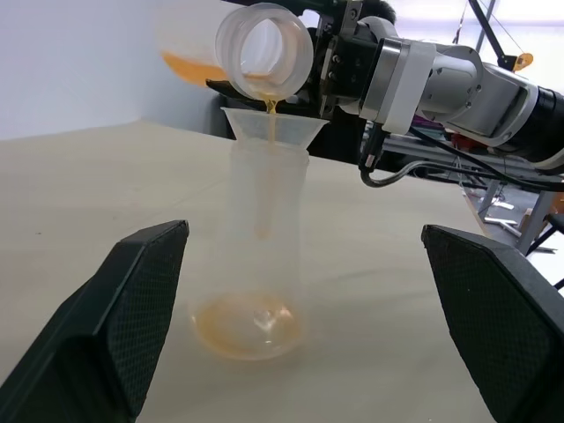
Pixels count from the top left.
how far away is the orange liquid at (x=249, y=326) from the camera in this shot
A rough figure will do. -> Its depth is about 0.26 m.
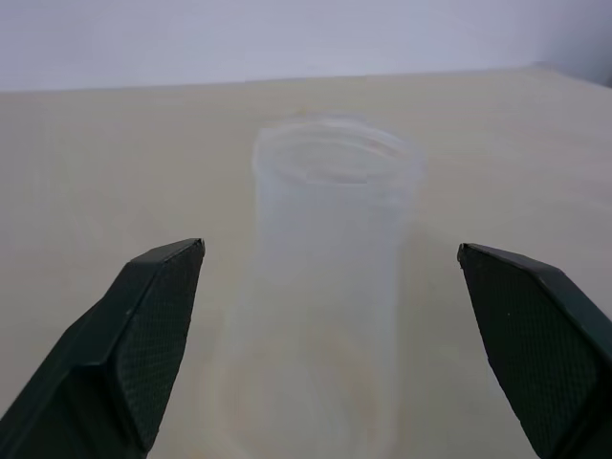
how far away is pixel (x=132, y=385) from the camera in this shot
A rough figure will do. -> Its depth is about 0.06 m.
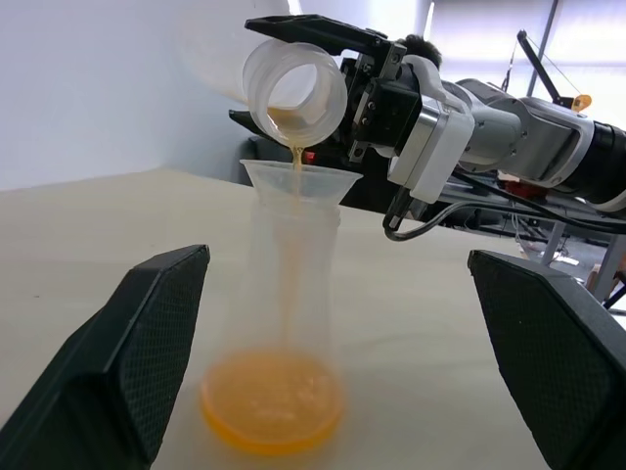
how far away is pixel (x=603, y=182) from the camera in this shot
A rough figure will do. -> Its depth is about 0.28 m.
